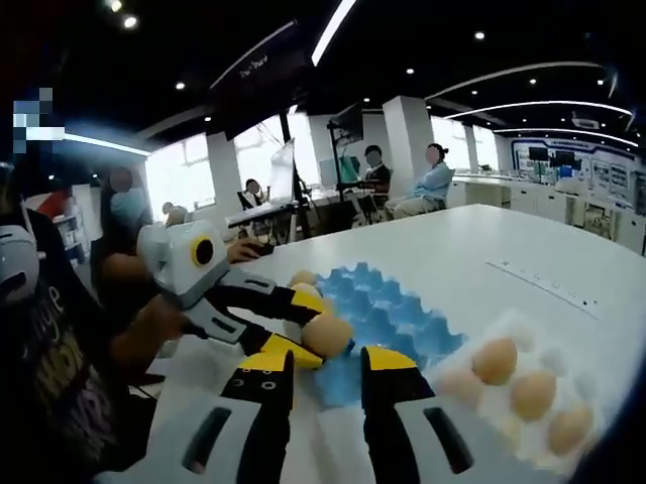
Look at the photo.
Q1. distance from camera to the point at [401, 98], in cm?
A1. The camera sees the point at [401, 98] at a depth of 327.5 centimeters.

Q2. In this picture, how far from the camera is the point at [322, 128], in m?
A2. The z-distance from the camera to the point at [322, 128] is 4.185 meters.

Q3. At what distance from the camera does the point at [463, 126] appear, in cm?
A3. From where the picture was taken, the point at [463, 126] is about 452.9 centimeters away.

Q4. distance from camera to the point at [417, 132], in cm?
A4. The camera is separated from the point at [417, 132] by 355.8 centimeters.

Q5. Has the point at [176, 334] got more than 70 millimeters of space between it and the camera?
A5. Yes.

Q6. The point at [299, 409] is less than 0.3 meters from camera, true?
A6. Yes.

